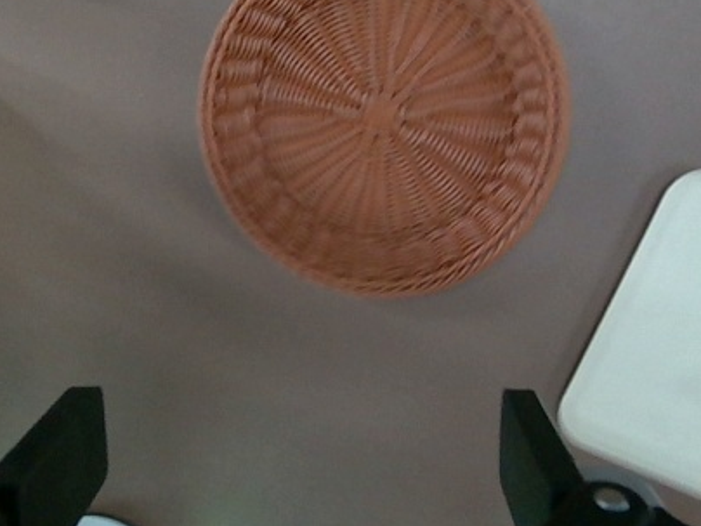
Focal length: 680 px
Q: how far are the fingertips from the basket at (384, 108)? 16.7 inches
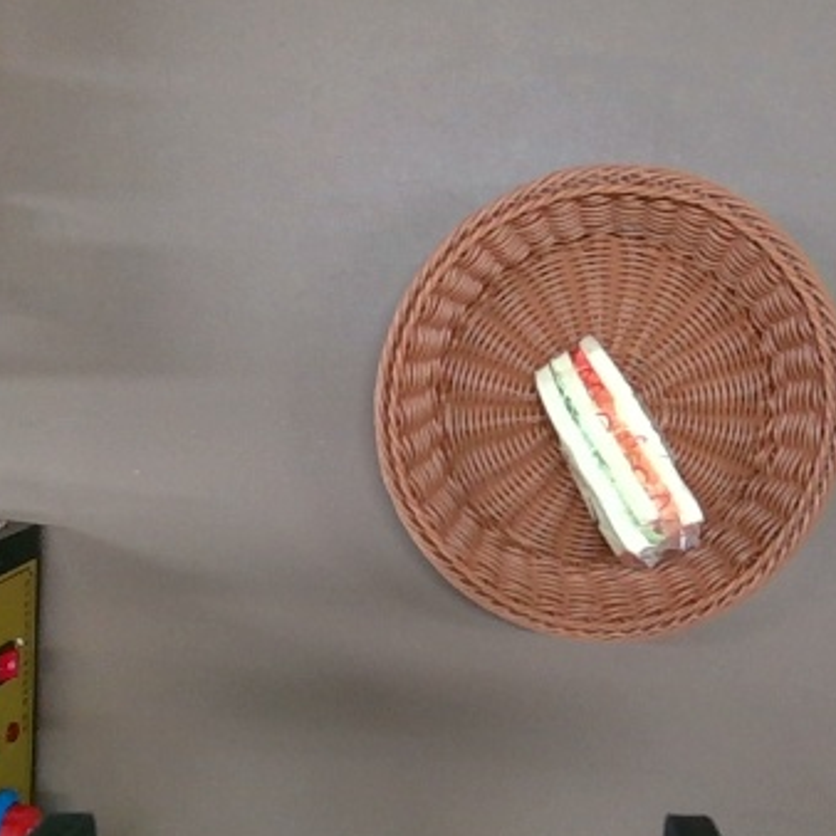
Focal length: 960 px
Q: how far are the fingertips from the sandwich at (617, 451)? 16.7 inches
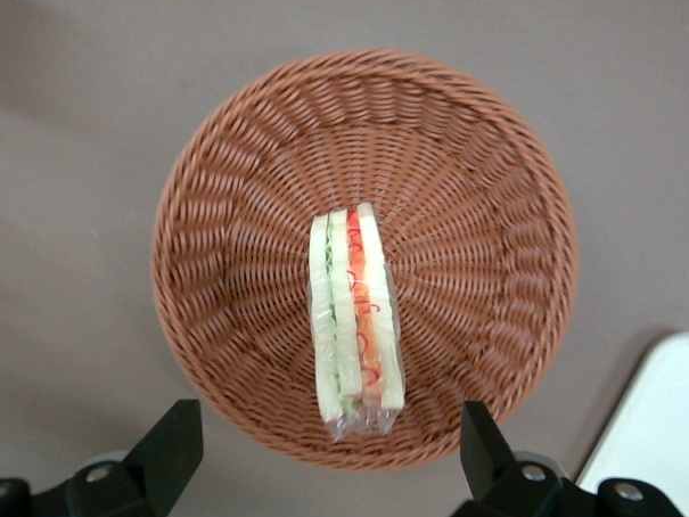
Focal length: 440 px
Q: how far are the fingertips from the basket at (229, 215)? 8.8 inches
